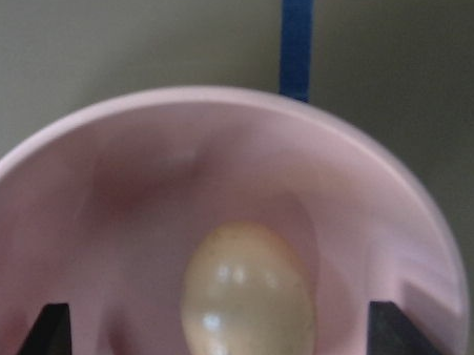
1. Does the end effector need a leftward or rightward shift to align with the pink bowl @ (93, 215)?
My answer: left.
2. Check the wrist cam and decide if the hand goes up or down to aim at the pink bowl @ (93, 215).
Up, as the camera sees it.
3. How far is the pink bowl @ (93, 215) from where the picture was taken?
It's roughly 16 cm from the lens.
